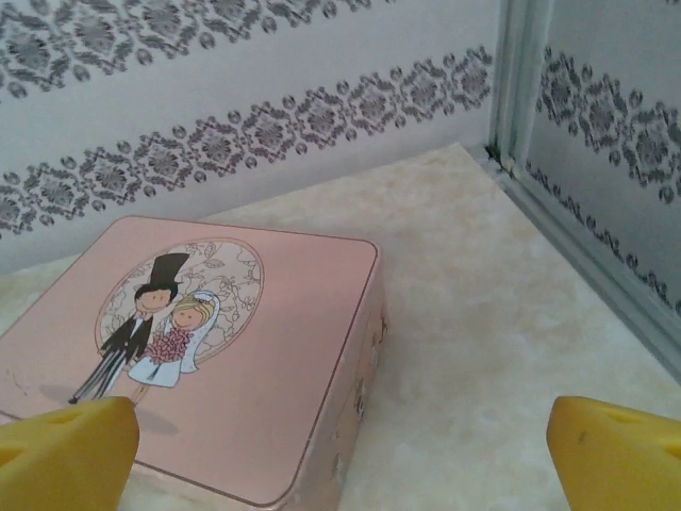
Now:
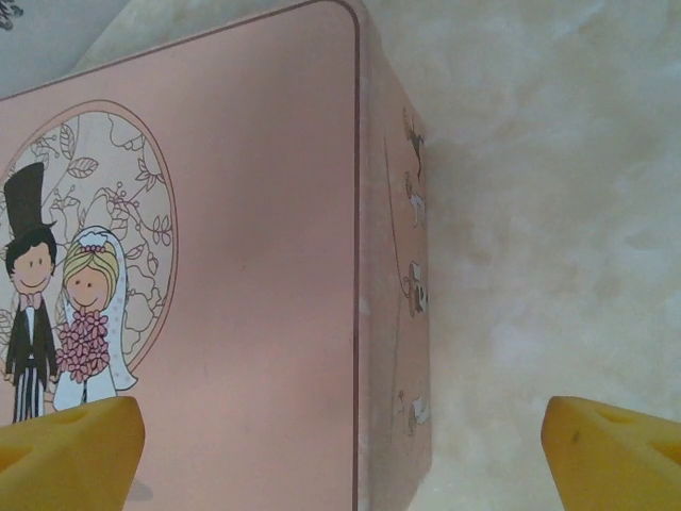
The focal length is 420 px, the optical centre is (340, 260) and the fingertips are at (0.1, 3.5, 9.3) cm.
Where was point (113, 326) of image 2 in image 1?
[195, 339]
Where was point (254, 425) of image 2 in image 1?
[262, 404]
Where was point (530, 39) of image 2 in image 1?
[454, 301]
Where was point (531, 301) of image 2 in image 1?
[423, 434]
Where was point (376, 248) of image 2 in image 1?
[355, 341]
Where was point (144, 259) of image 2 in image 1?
[231, 313]
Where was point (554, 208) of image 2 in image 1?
[447, 385]
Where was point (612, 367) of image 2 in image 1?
[460, 483]
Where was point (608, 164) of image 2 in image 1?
[478, 371]
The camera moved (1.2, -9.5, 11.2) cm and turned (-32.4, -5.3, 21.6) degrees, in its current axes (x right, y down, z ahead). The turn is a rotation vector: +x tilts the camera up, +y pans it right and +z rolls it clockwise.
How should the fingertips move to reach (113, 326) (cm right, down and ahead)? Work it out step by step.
In image 1: (195, 339)
Lens distortion: small
Without the rotation = (195, 339) rotated by (32.4, 5.3, -21.6) degrees = (228, 142)
Shift in y = 142 - 326 = -184 px
Pixels from centre = 142 - 260 = -118 px
Depth = (focal length * move down - pixels from centre * move ahead) / shift = (420 * (-9.5) - (-118) * 11.2) / (-184) = (-3990 - (-1321.6)) / (-184) = -2668.4 / (-184) = 14.5 cm
Right of the camera = (x - centre x) * depth / focal length = (113 - 340) * 14.5 / 420 = -7.8 cm
Down from the camera = (y - centre y) * depth / focal length = (326 - 260) * 14.5 / 420 = 2.3 cm
Offset = (right, down, depth) - fingertips = (-7.8, 2.3, 14.5) - (0.1, 3.5, 9.3) = (-7.9, -1.2, 5.2) cm
Between the fingers? no
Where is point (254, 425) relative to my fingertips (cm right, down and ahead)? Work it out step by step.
In image 1: (262, 404)
Lens distortion: small
Without the rotation = (262, 404) rotated by (32.4, 5.3, -21.6) degrees = (315, 175)
Shift in y = 175 - 425 = -250 px
Pixels from centre = 175 - 260 = -85 px
Depth = (focal length * move down - pixels from centre * move ahead) / shift = (420 * (-9.5) - (-85) * 11.2) / (-250) = (-3990 - (-952)) / (-250) = -3038 / (-250) = 12.2 cm
Right of the camera = (x - centre x) * depth / focal length = (254 - 340) * 12.2 / 420 = -2.5 cm
Down from the camera = (y - centre y) * depth / focal length = (425 - 260) * 12.2 / 420 = 4.8 cm
Offset = (right, down, depth) - fingertips = (-2.5, 4.8, 12.2) - (0.1, 3.5, 9.3) = (-2.6, 1.3, 2.9) cm
Between the fingers? no
